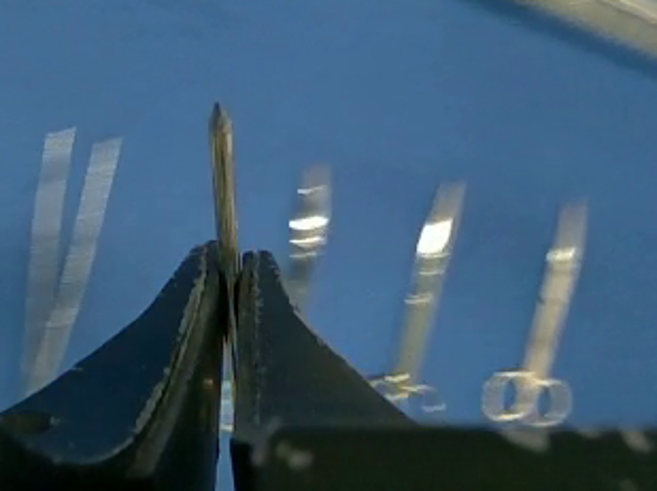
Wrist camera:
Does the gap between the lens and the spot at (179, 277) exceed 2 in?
Yep

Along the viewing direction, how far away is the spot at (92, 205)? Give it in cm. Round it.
36 cm

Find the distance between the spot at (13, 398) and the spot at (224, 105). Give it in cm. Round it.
16 cm

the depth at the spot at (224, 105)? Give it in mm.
382 mm

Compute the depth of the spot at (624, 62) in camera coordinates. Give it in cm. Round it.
50 cm

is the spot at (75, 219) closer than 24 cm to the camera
Nope

